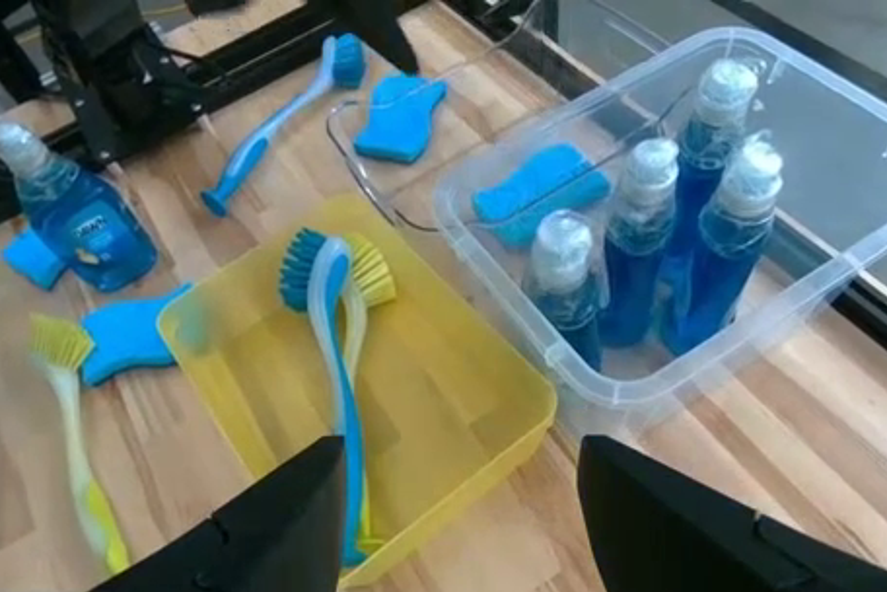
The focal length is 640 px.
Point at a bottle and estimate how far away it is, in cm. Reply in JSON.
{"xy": [86, 226], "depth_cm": 52.3}
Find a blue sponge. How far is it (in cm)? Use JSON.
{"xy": [559, 164], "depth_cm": 55.2}
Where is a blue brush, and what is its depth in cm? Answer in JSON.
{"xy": [343, 69], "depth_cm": 67.1}
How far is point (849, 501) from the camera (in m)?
0.398
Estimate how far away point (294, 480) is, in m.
0.086
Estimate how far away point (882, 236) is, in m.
0.323
